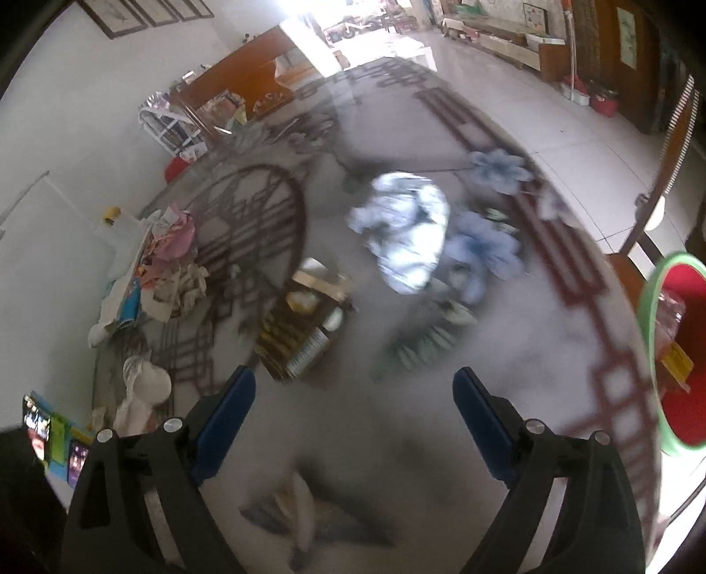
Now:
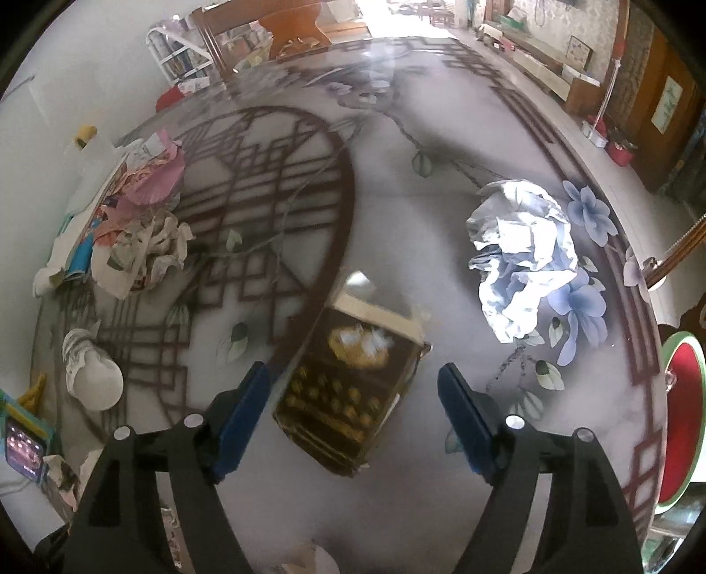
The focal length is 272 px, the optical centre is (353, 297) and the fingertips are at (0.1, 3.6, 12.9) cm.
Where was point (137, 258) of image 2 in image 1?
[172, 293]
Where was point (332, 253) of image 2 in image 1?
[293, 263]
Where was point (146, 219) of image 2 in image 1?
[174, 268]
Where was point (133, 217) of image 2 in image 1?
[165, 268]
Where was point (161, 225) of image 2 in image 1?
[185, 270]
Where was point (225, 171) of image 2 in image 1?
[225, 225]
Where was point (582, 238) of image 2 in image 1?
[484, 194]
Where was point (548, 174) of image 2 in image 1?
[457, 152]
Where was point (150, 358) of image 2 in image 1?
[189, 361]
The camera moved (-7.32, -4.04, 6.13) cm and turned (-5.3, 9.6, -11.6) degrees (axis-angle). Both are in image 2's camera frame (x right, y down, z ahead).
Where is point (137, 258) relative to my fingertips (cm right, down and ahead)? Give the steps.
In image 1: (172, 293)
Lens distortion: too large to triangulate
Estimated depth ~ 14.2 cm
Right of the camera ~ -15.0 cm
Down from the camera ~ -2.8 cm
From the fingertips = (right, down, depth) - fingertips = (-15.0, -2.8, 14.2) - (0.1, 3.6, 12.9) = (-15.1, -6.4, 1.3) cm
Between the fingers? no
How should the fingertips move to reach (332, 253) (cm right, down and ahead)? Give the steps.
In image 1: (293, 263)
Lens distortion: small
With the camera's turn undone = (293, 263) rotated by (5.3, -9.6, 11.6) degrees = (253, 218)
Disparity in x = 253 - 332 = -79 px
Pixels from centre = 253 - 353 = -100 px
Depth = (focal length * move right - pixels from centre * move ahead) / disparity = (272 * (-7.32) - (-100) * 6.13) / (-79) = (-1991.04 - (-613)) / (-79) = -1378.04 / (-79) = 17.4 cm
Right of the camera = (x - centre x) * depth / focal length = (332 - 353) * 17.4 / 272 = -1.3 cm
Down from the camera = (y - centre y) * depth / focal length = (253 - 297) * 17.4 / 272 = -2.8 cm
From the fingertips = (right, down, depth) - fingertips = (-1.3, -2.8, 17.4) - (0.1, 3.6, 12.9) = (-1.4, -6.4, 4.5) cm
Between the fingers? no
